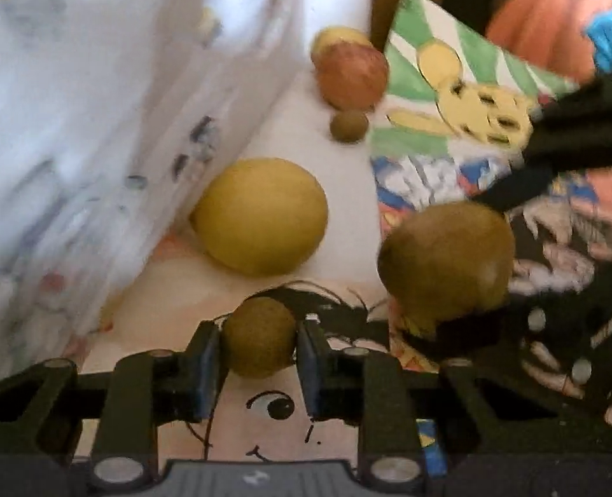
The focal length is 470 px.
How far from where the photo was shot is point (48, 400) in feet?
0.246

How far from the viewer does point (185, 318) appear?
0.633ft

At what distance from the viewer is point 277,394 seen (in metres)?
0.176

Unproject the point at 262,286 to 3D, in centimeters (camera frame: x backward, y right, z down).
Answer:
(-21.9, -2.0, 1.8)

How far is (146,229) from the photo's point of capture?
15.8cm

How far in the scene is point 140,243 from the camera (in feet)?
0.514

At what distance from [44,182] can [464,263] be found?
14.2 centimetres

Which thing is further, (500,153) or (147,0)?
(500,153)

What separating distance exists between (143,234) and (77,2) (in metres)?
0.093

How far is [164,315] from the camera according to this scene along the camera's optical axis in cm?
18.9

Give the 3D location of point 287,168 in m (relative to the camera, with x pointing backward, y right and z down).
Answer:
(-0.215, -0.008, -0.037)

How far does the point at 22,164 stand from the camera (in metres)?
0.076

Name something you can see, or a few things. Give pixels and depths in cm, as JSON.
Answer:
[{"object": "yellow lemon", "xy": [261, 215], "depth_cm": 20.1}, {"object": "red apple", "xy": [352, 74], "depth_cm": 37.1}, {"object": "yellow fruit", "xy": [334, 35], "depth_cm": 41.4}, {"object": "small brown round fruit", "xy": [257, 337], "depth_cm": 15.3}]

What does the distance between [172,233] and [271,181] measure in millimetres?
53

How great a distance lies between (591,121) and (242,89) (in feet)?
0.527

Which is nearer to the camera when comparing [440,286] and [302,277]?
[440,286]

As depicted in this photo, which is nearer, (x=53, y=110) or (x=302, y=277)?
(x=53, y=110)

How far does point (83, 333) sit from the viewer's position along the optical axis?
12.6cm
